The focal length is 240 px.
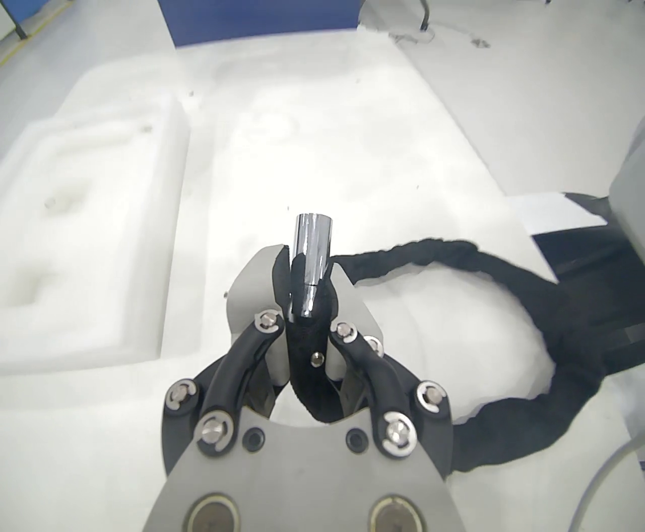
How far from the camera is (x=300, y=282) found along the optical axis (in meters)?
0.112

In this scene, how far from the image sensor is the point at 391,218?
0.237 m

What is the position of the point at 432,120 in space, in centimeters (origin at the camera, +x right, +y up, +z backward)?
(16.3, 19.9, -30.9)

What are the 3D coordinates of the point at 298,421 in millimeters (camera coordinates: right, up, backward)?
(-7, -100, -157)

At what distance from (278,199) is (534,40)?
315.9 cm

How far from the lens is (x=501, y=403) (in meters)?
0.155

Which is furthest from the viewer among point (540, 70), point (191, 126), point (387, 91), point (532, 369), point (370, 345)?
point (540, 70)

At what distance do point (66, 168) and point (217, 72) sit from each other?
0.285 m

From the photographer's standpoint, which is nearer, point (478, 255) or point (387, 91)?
point (478, 255)

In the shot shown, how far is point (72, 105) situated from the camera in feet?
1.196

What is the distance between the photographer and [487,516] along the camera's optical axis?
12.8cm

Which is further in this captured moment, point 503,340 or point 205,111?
point 205,111

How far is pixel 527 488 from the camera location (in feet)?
0.436

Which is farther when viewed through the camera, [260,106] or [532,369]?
[260,106]

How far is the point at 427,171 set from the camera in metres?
0.266

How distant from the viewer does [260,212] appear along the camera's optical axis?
245mm

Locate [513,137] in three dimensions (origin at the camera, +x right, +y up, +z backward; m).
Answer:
(1.123, 0.727, -1.246)

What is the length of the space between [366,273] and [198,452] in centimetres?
17.0

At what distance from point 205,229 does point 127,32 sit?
312.2 centimetres

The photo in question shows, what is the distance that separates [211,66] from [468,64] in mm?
2082

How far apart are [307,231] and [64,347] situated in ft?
0.587

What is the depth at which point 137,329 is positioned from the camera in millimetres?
166

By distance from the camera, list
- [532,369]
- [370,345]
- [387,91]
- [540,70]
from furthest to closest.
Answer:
1. [540,70]
2. [387,91]
3. [532,369]
4. [370,345]
